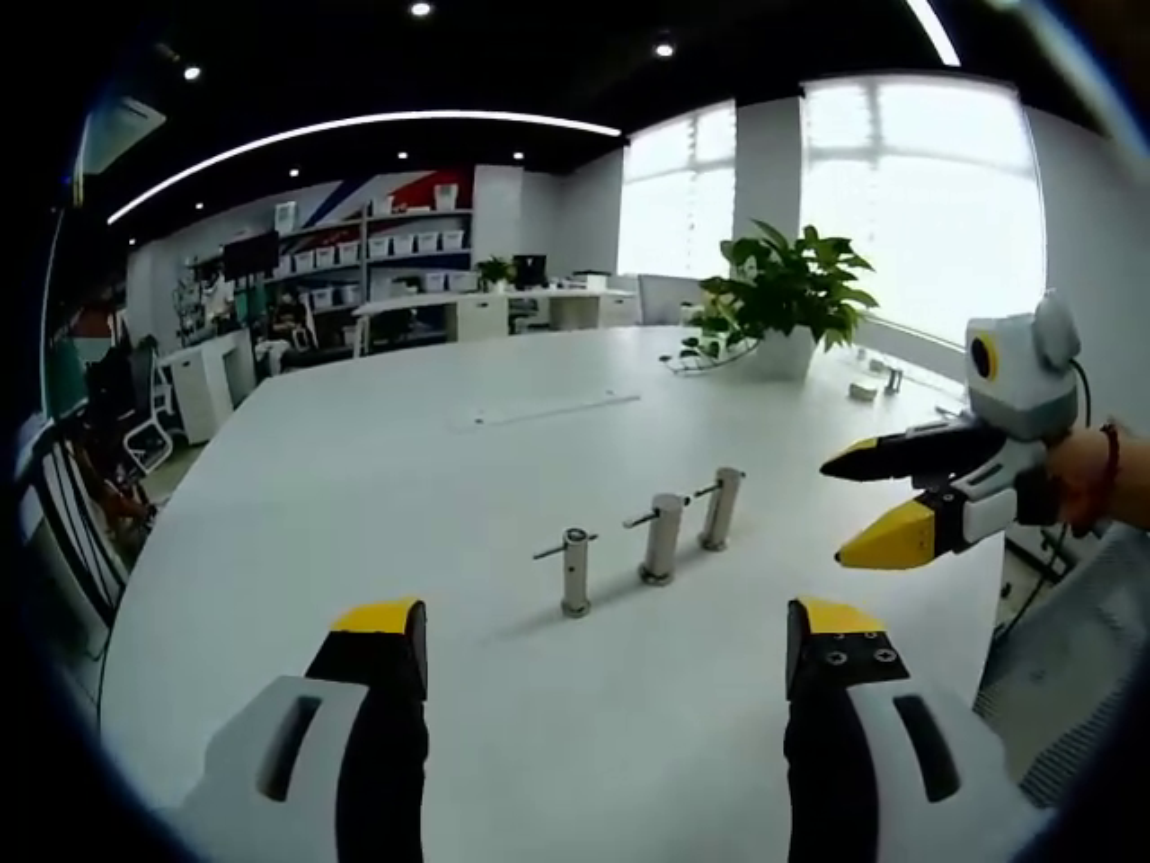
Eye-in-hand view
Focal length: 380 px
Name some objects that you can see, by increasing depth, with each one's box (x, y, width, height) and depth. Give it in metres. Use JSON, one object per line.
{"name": "small metal part", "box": [532, 527, 66, 91], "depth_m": 0.199}
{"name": "small metal part", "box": [624, 493, 66, 93], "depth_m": 0.226}
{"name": "small metal part", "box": [695, 467, 51, 85], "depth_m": 0.265}
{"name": "green potted plant", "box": [679, 221, 198, 158], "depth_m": 0.703}
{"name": "white desk", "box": [352, 288, 288, 68], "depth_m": 2.795}
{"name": "green potted plant", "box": [478, 255, 38, 38], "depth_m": 3.139}
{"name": "black monitor", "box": [514, 255, 34, 34], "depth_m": 3.571}
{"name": "white storage bin", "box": [390, 234, 25, 21], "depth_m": 4.092}
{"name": "white storage bin", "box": [435, 183, 23, 27], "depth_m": 4.167}
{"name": "white storage bin", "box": [442, 230, 23, 22], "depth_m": 4.446}
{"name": "white storage bin", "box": [424, 273, 23, 20], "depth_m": 4.485}

